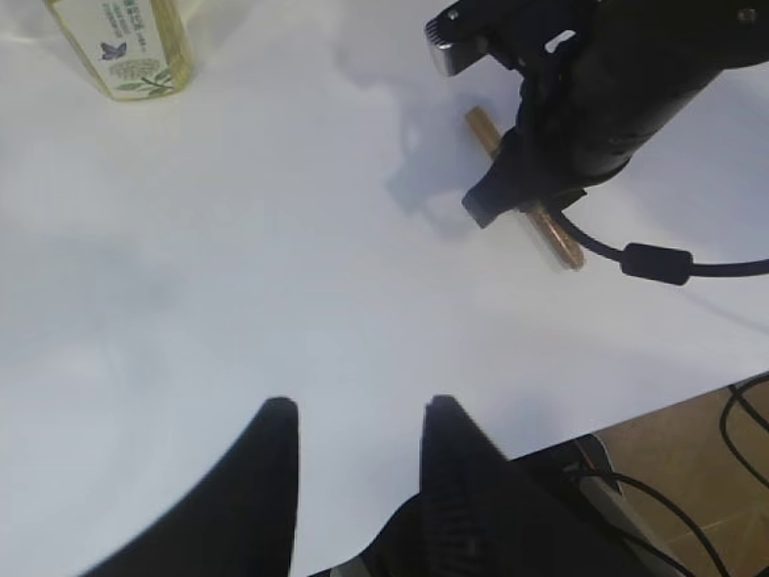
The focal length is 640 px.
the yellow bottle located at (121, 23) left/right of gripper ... Left.
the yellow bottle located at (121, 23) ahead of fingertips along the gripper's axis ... 9.8 in.
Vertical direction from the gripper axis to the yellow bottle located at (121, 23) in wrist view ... Up.
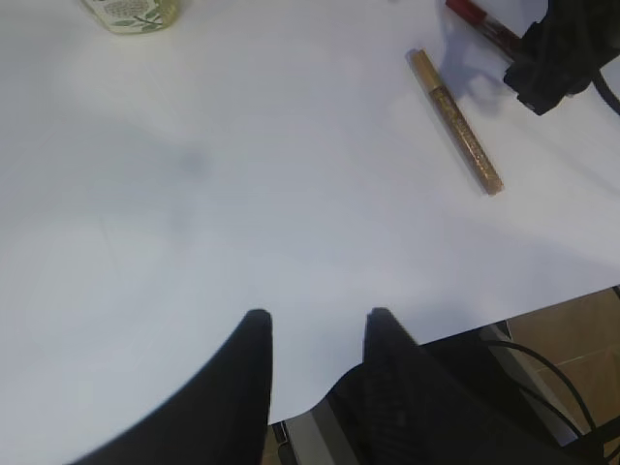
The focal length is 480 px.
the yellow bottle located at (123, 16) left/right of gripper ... Left.
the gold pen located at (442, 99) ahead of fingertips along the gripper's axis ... 11.2 in.
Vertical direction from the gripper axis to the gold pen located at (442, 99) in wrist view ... Up.
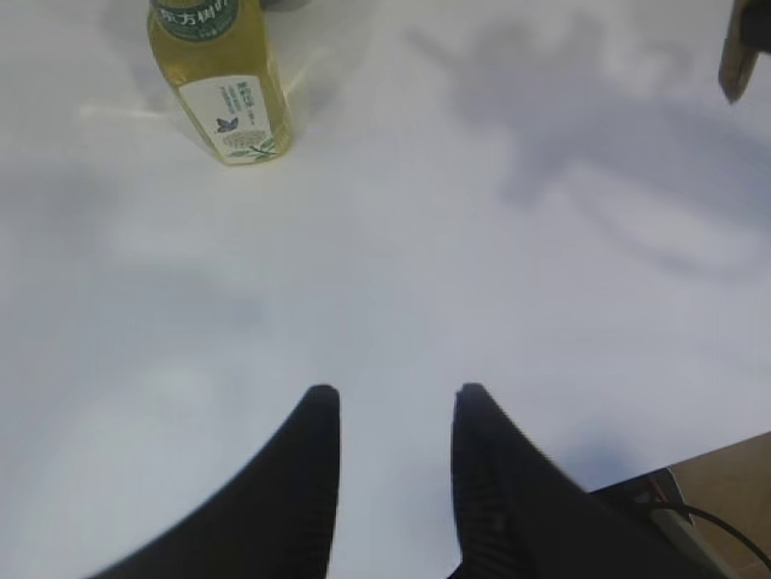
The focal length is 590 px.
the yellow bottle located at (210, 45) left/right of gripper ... Left.
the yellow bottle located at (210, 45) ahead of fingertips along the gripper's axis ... 8.9 in.
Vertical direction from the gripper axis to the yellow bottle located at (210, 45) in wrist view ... Up.
